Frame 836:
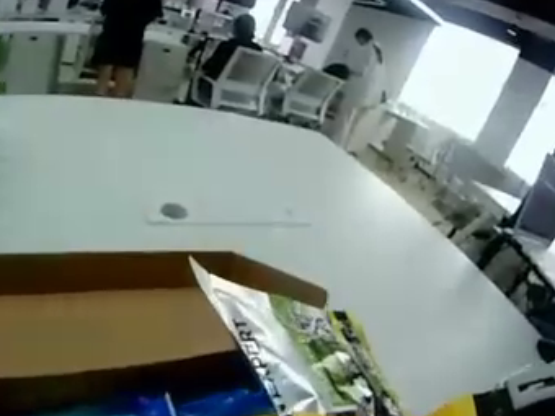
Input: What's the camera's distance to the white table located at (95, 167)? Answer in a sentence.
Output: The photo places the white table located at (95, 167) at a depth of 0.532 m.
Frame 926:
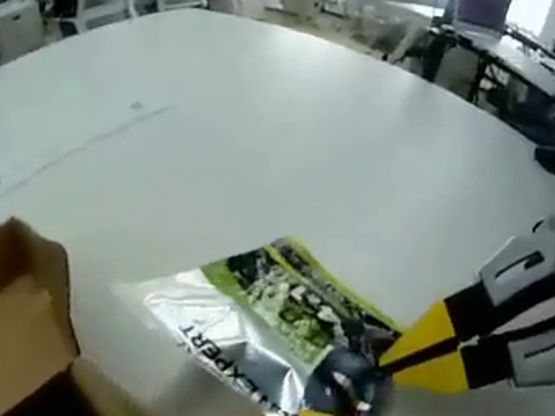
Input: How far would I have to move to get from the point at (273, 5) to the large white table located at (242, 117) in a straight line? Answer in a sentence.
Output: The point at (273, 5) and the large white table located at (242, 117) are 4.576 m apart.
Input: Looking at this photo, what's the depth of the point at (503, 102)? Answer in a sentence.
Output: The point at (503, 102) appears at a camera distance of 1.549 m.
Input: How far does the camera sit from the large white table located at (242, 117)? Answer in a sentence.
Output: The large white table located at (242, 117) has a depth from the camera of 0.391 m.
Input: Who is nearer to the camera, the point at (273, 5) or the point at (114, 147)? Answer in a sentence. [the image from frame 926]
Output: Of the point at (273, 5) and the point at (114, 147), nearest the camera position is the point at (114, 147).
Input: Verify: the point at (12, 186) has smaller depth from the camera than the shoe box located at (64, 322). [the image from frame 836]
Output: No
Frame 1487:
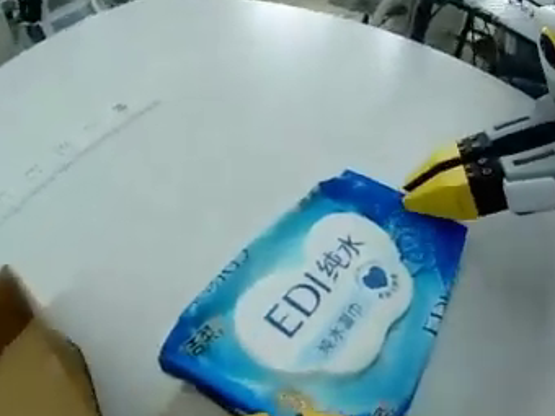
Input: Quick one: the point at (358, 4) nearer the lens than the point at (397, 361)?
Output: No
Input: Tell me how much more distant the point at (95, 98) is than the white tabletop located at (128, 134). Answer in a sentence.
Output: Taking the white tabletop located at (128, 134) as the reference, the point at (95, 98) is farther away by 0.061 m.
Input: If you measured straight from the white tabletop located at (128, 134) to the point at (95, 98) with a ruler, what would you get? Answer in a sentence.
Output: The estimated distance from the point at (95, 98) to the white tabletop located at (128, 134) is 0.123 m.
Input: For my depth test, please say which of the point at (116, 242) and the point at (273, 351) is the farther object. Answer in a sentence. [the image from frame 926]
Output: Between the point at (116, 242) and the point at (273, 351), the greater distance from the camera belongs to the point at (116, 242).
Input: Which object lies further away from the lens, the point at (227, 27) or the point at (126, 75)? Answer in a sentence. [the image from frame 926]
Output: In terms of distance to the camera, between the point at (227, 27) and the point at (126, 75) the larger belongs to the point at (227, 27).
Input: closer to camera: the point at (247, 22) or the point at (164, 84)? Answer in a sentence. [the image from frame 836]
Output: From the camera's viewpoint, the closer of the point at (247, 22) and the point at (164, 84) is the point at (247, 22).
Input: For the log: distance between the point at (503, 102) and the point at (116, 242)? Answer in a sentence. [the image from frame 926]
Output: The Euclidean distance from the point at (503, 102) to the point at (116, 242) measures 1.988 m.
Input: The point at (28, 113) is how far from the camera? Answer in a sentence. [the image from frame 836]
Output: The photo places the point at (28, 113) at a depth of 0.635 m.
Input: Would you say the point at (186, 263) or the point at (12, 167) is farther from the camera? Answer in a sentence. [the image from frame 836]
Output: Between the point at (186, 263) and the point at (12, 167), the object deeper in the scene is the point at (12, 167).
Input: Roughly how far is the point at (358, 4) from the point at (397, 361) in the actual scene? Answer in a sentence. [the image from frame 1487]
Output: The point at (397, 361) lies at a distance from the point at (358, 4) of about 2.432 m.
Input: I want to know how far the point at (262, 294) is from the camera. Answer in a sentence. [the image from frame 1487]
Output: Judging by eye, the point at (262, 294) is 0.172 m from the camera.
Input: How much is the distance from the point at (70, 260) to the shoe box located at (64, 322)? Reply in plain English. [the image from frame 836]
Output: Straight-line distance, the point at (70, 260) to the shoe box located at (64, 322): 0.071 m.
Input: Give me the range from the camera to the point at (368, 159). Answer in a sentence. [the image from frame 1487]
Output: The camera's distance to the point at (368, 159) comes out to 0.307 m.
